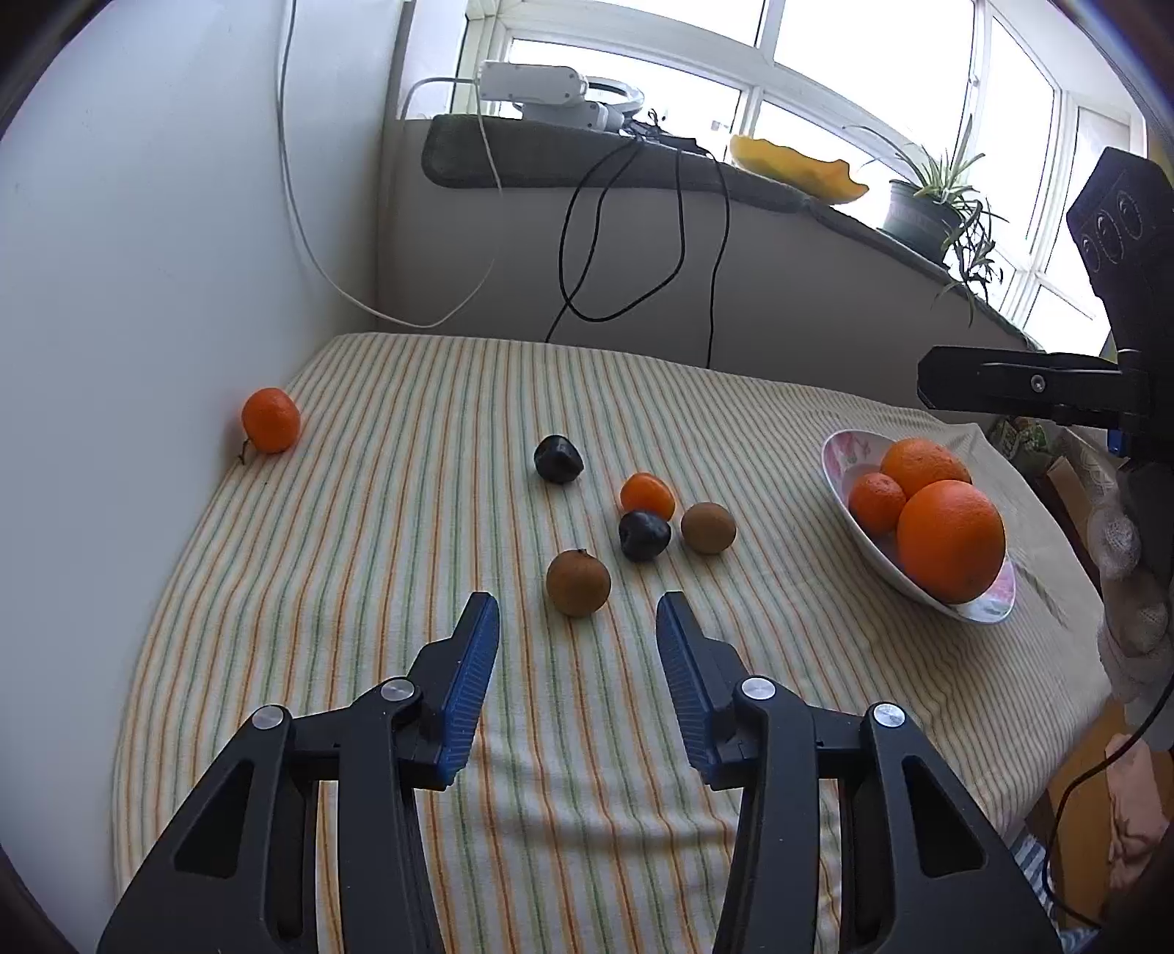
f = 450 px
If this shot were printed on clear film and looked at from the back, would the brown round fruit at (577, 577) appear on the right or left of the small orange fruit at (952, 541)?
right
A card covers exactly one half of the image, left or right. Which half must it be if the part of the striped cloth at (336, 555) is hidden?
left
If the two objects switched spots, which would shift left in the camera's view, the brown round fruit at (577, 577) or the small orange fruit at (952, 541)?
the small orange fruit
